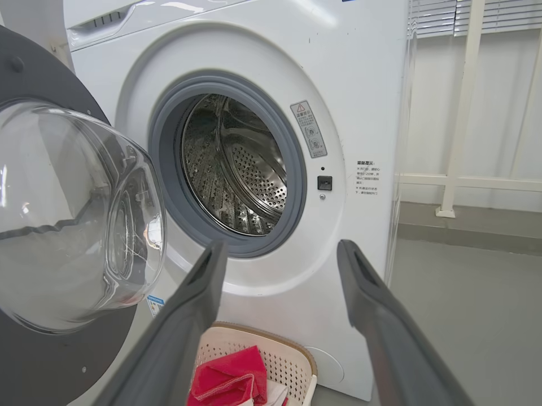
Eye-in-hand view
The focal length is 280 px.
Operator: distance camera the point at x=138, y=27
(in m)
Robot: approx. 0.453 meters
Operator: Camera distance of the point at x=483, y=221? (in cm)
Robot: approx. 111.7 centimeters
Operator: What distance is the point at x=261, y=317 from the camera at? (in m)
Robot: approx. 0.549 meters
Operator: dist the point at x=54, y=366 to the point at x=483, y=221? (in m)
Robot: approx. 1.394 meters
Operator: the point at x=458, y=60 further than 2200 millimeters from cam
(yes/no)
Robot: no
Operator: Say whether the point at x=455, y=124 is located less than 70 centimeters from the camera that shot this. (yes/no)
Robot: no
